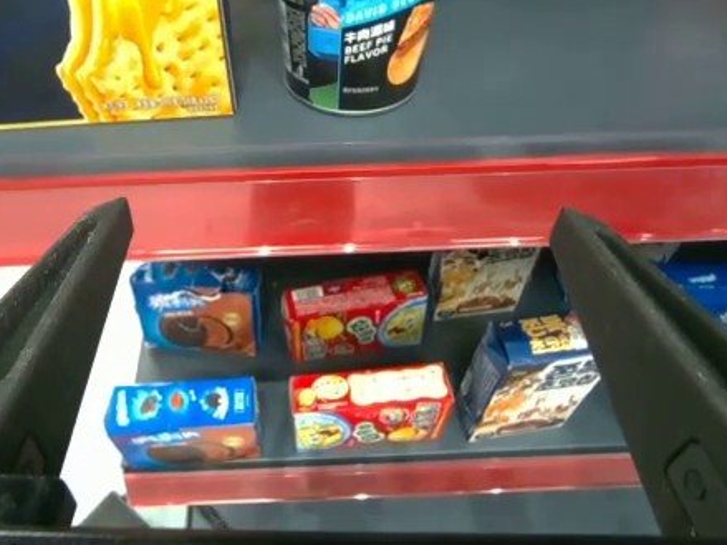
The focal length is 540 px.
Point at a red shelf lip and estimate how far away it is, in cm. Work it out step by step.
Position in the image: (361, 207)
Edges: (339, 166), (342, 252)
Span in the image = √((342 − 339)² + (252 − 166)²) = 86 px
True span ≈ 4.0 cm
Depth = focal length × true span ÷ span in the image = 540 × 4.0 ÷ 86 = 25.1 cm
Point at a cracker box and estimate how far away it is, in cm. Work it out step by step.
Position in the image: (370, 406)
Edges: (293, 414), (452, 400)
Span in the image = √((452 − 293)² + (414 − 400)²) = 160 px
True span ≈ 14.1 cm
Depth = focal length × true span ÷ span in the image = 540 × 14.1 ÷ 160 = 47.6 cm
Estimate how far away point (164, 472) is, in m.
0.52
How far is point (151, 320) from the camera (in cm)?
56.7
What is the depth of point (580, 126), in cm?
24.1
